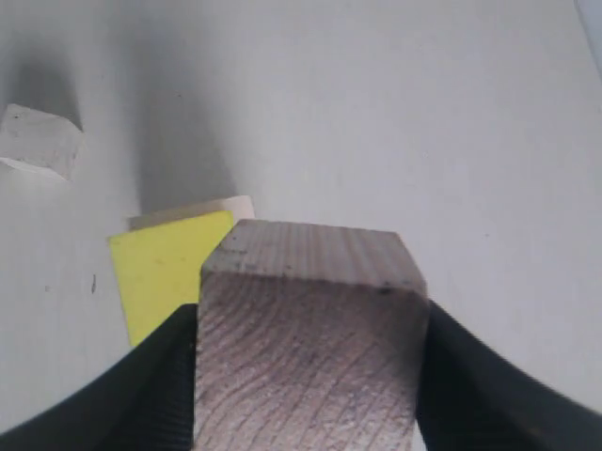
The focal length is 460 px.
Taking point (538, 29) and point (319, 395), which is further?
point (538, 29)

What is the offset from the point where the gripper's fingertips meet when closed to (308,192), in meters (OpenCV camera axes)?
(0.006, -0.046, 0.270)

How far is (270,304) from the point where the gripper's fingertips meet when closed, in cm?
2.2

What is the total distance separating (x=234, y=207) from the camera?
294 mm

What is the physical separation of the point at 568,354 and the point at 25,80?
1.661ft

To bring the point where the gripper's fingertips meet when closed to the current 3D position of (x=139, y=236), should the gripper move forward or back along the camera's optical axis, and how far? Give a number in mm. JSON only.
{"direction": "forward", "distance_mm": 104}

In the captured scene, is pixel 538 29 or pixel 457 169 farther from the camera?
pixel 538 29

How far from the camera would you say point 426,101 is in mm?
425

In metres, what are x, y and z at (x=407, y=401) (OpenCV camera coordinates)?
(0.024, 0.044, 0.105)

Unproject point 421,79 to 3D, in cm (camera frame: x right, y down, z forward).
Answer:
(11.3, -11.8, 42.9)

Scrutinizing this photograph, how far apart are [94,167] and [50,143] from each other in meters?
0.043

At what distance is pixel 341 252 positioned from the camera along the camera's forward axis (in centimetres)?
12.1

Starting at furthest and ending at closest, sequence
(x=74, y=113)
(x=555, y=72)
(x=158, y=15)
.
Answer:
1. (x=555, y=72)
2. (x=158, y=15)
3. (x=74, y=113)

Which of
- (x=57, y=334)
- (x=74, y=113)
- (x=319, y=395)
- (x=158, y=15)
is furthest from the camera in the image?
(x=158, y=15)

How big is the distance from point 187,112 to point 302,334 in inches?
12.41

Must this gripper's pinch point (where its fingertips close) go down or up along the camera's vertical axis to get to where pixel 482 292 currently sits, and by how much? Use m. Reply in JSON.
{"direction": "down", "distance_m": 0.040}

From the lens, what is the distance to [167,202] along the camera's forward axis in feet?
1.213

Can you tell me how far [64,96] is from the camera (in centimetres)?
37.2

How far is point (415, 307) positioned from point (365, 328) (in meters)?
0.012

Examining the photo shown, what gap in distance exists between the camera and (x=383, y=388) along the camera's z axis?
0.347ft

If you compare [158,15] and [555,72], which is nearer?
[158,15]

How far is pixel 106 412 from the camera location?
0.225 ft

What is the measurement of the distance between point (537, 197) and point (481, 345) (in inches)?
15.01

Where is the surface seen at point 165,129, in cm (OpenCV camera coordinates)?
(-11.0, -6.4, 38.0)

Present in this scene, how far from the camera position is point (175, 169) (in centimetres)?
37.5

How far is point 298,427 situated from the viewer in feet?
0.354

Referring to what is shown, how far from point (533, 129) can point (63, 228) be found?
1.374 feet
